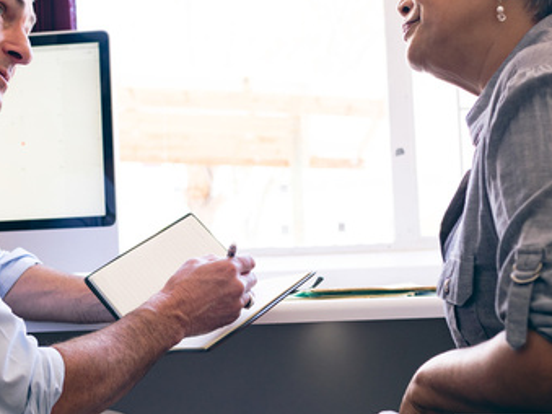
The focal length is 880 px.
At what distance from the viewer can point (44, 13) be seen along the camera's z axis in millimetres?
2297

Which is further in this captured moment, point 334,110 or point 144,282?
point 334,110

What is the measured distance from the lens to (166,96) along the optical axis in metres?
2.76

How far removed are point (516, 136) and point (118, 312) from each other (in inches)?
25.7

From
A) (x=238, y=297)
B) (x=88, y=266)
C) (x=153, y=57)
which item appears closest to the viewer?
(x=238, y=297)

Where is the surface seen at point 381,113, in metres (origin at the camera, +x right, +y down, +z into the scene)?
(0.32, -0.28, 2.70)

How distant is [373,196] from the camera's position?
107 inches

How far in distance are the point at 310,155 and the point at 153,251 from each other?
4.85 ft

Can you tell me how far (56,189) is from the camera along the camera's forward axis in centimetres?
189

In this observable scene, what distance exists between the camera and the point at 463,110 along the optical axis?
263cm

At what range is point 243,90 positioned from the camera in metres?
2.79

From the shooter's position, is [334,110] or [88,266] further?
[334,110]

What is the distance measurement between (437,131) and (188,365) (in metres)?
1.05

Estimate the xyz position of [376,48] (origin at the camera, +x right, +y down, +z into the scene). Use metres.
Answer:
(0.30, -0.48, 2.69)

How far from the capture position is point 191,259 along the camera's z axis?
1336 mm

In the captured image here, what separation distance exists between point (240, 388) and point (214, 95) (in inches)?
40.7

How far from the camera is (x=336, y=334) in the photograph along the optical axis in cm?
208

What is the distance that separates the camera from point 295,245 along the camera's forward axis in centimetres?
266

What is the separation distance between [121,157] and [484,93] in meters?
1.78

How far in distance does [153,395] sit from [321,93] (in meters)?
1.14

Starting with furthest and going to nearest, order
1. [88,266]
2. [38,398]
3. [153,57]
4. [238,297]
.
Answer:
[153,57] → [88,266] → [238,297] → [38,398]

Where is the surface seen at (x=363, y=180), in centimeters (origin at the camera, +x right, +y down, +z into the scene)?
(27, -8, 272)

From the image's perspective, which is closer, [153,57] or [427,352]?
[427,352]
